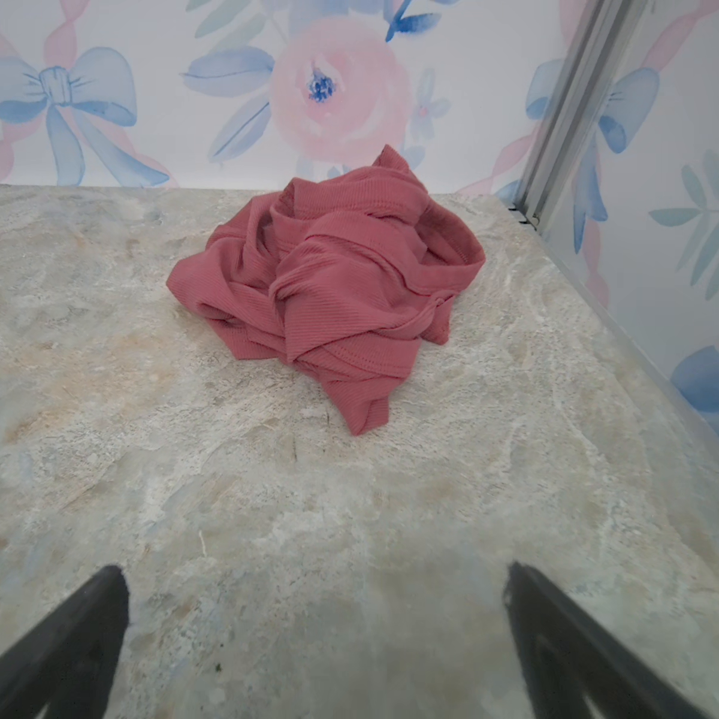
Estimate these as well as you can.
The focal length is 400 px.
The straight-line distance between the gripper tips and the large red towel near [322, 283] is 14.2 centimeters.
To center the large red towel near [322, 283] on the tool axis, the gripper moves 0.4 centimeters right and 2.7 centimeters up.
